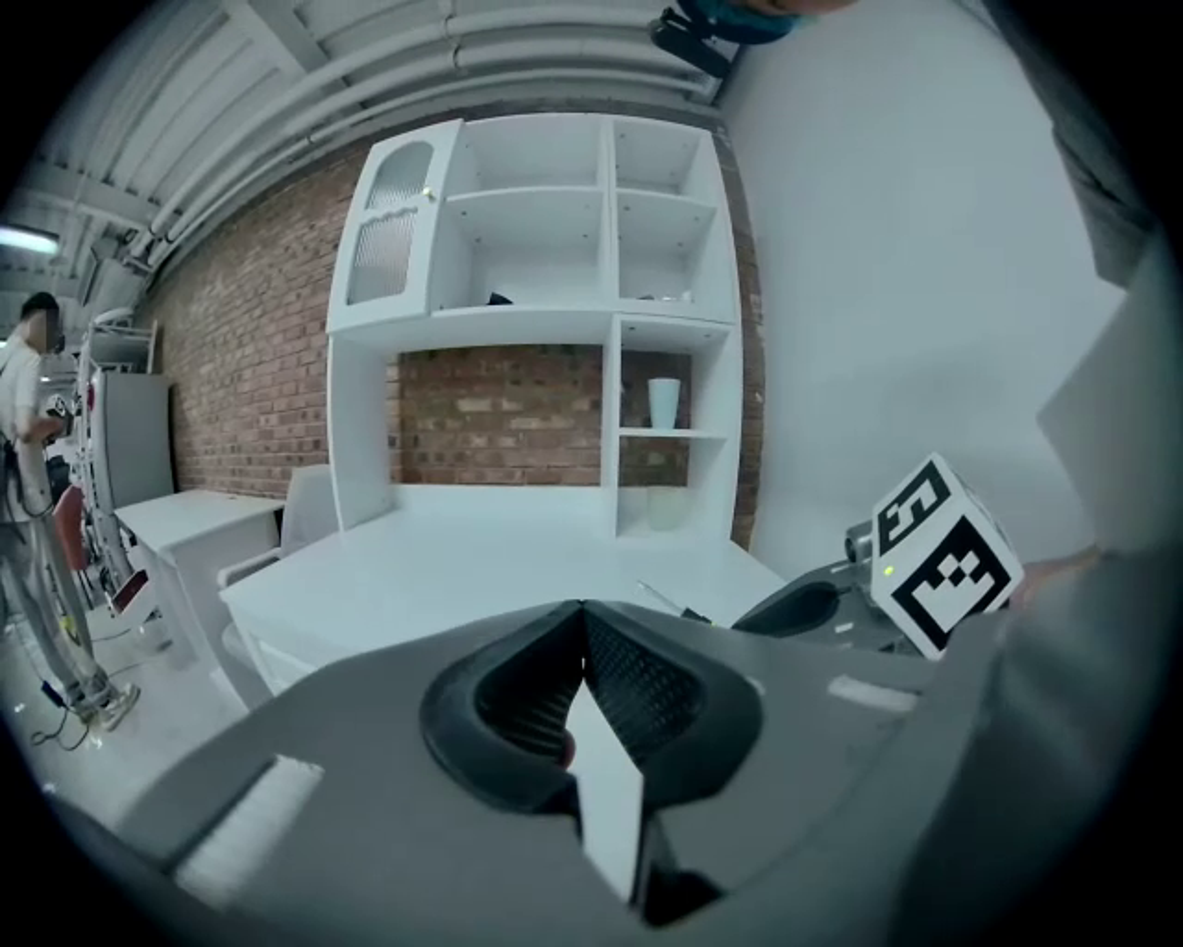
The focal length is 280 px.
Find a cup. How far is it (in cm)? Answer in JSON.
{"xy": [664, 400], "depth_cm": 66.9}
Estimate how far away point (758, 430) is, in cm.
94.0
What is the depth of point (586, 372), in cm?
87.1
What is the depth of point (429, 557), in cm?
52.0
